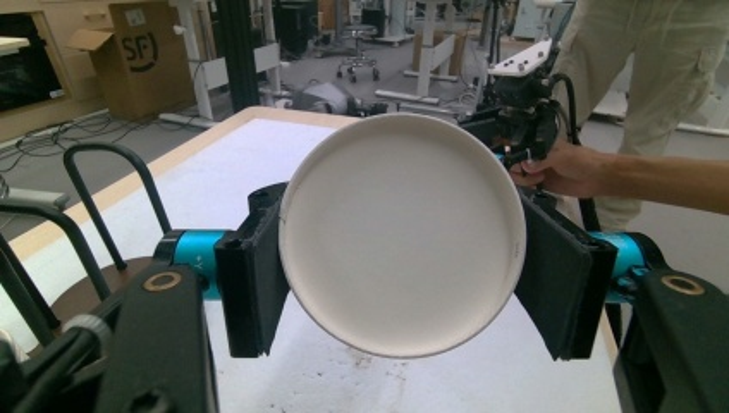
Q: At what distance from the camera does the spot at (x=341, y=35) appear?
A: I'd say 393.8 centimeters.
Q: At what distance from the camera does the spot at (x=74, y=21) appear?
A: I'd say 215.5 centimeters.
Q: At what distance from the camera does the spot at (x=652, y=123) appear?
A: I'd say 106.6 centimeters.
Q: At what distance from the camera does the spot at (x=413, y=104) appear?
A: I'd say 274.0 centimeters.
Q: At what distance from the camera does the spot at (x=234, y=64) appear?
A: I'd say 135.6 centimeters.
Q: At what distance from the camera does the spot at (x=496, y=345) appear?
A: I'd say 27.9 centimeters.
